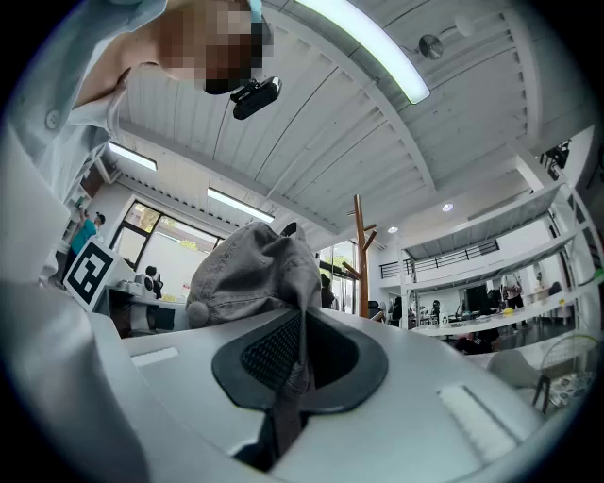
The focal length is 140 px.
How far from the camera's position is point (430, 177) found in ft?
4.54

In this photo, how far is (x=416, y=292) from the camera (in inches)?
52.87

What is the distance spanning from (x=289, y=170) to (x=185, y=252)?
329.3 cm

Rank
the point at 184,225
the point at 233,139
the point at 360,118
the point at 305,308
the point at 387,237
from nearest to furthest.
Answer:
the point at 305,308 < the point at 360,118 < the point at 233,139 < the point at 184,225 < the point at 387,237

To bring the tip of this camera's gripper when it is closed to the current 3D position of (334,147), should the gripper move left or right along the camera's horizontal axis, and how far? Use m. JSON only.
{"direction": "right", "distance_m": 0.382}

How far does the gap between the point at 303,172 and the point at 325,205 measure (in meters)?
0.77

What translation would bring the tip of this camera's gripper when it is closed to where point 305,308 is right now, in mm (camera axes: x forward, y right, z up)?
(-1, 9, -1)

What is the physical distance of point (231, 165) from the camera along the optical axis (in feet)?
6.28

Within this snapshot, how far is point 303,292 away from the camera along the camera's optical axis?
11.3cm

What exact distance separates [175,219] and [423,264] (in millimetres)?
8541

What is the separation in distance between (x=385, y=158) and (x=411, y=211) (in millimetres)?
937

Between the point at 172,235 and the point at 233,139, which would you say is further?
the point at 172,235

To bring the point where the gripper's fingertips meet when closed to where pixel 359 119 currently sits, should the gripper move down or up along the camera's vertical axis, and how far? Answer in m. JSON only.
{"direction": "up", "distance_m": 1.308}

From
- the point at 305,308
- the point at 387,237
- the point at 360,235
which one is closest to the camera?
the point at 305,308

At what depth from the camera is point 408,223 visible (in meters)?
4.53

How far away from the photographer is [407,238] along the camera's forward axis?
4.82m

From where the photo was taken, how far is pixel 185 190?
248.6cm

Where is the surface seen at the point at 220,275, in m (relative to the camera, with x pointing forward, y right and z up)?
(0.124, -0.080, -0.035)

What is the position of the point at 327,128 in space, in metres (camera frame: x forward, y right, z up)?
(1.331, 0.261, 1.220)

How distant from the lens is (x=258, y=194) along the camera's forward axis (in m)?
2.19

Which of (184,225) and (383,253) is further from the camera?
(383,253)

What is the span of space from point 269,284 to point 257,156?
2.10 meters

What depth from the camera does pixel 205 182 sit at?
227.0 centimetres

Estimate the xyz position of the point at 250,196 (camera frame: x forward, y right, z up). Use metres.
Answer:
(2.539, -0.995, 0.804)

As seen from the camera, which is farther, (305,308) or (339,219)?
(339,219)

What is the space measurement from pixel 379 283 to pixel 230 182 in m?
6.97

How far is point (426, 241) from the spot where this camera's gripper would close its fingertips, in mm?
1590
